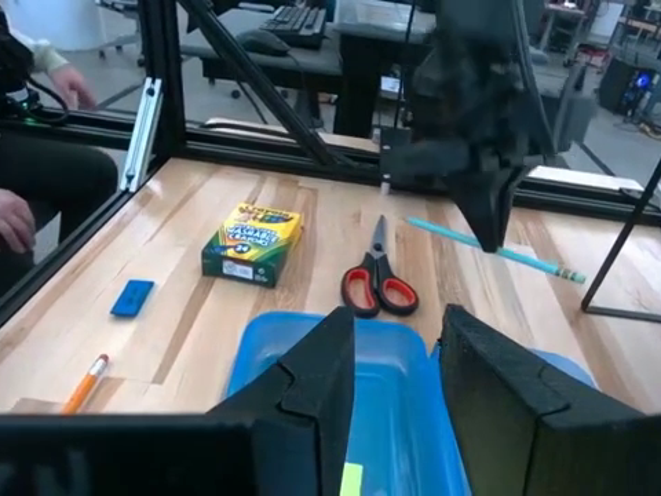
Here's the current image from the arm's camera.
**Question:** What does the yellow crayon box near (245, 252) measure across? Tell me briefly.
**Answer:** Somewhere near 0.076 m.

**Question:** Let me know the depth of the yellow crayon box near (245, 252). Tell me briefly.
**Answer:** Looks like 0.424 m.

**Question:** The orange pencil near (83, 390) and the yellow crayon box near (245, 252): distance? Tell me briefly.
**Answer:** Just about 0.173 m.

**Question:** Let me know the depth of the scissors near (390, 295). Tell me briefly.
**Answer:** 0.444 m, roughly.

